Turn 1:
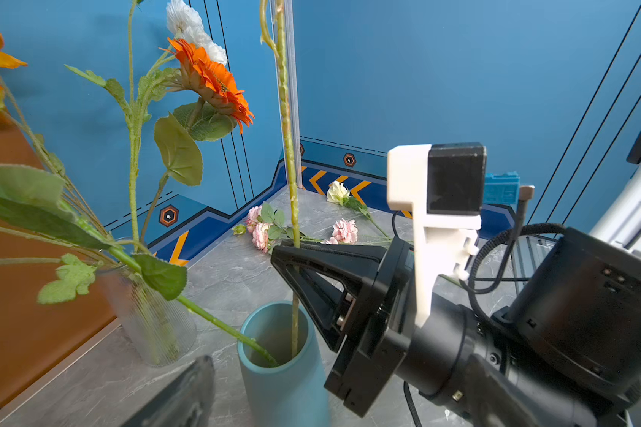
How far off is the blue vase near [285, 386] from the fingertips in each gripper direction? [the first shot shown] Left by 48 millimetres, then down by 139 millimetres, then forward by 83 millimetres.
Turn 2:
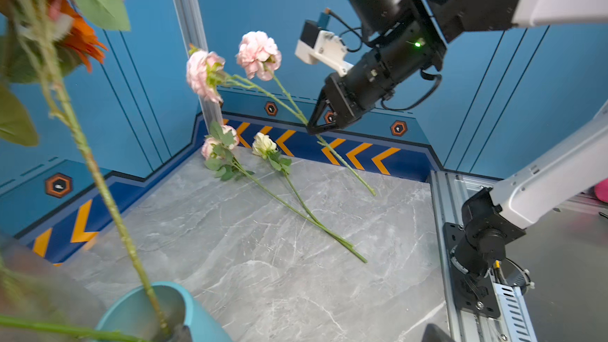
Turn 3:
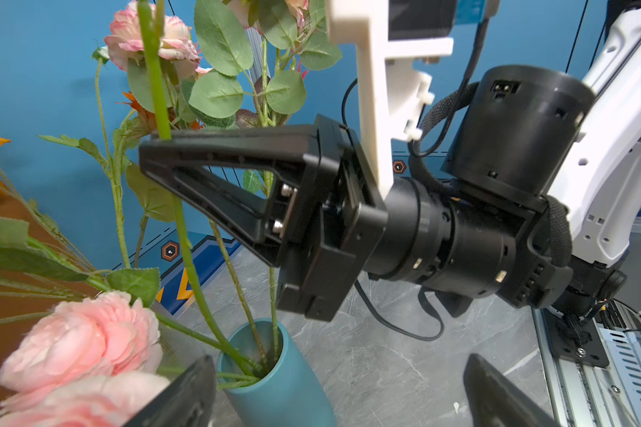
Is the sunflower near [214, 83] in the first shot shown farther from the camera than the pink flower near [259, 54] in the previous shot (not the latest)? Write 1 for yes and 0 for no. 0
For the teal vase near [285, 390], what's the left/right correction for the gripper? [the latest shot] Left by 51 millimetres.
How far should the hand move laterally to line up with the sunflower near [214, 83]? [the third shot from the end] Left by 136 millimetres.
